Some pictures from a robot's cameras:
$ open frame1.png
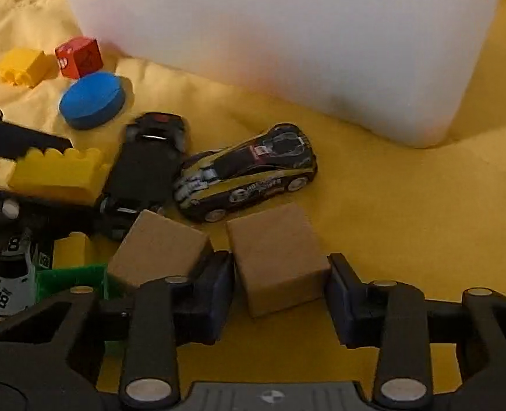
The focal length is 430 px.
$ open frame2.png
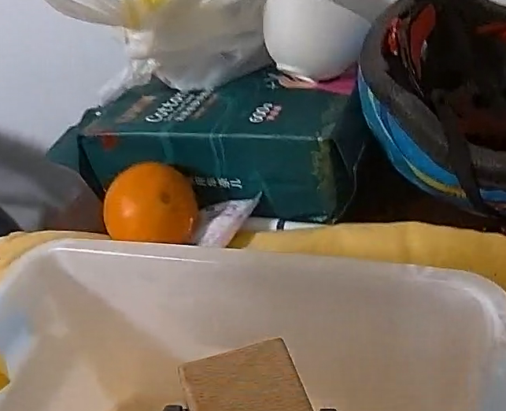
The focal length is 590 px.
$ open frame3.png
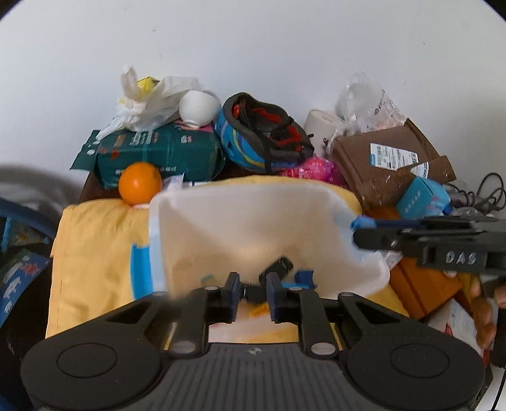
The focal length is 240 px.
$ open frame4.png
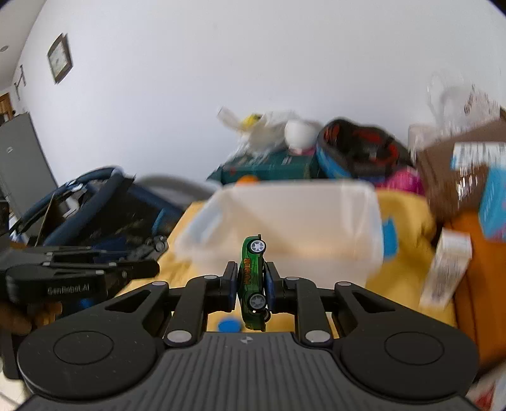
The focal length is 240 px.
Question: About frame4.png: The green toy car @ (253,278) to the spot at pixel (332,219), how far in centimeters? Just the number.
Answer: 30.2

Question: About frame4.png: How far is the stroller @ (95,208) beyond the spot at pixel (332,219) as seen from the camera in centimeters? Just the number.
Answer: 15.7

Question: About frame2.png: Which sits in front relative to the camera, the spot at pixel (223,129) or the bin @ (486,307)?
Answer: bin @ (486,307)

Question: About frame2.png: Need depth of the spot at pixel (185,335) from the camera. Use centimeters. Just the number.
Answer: 33.1

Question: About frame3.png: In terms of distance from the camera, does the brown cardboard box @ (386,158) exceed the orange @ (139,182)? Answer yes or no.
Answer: yes

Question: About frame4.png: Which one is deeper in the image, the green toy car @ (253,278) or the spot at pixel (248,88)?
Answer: spot at pixel (248,88)

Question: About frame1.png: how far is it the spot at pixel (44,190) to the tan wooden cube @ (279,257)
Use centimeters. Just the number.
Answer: 11.2

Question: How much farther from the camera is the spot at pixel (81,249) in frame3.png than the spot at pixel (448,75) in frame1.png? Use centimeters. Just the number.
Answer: 14.7

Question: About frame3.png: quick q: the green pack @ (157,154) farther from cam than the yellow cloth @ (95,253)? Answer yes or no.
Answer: yes

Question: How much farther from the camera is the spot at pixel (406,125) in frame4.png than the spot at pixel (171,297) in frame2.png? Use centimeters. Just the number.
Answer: 21.3

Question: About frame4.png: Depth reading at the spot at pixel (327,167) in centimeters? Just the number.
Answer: 54.7

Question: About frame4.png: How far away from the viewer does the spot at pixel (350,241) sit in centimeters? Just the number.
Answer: 39.2

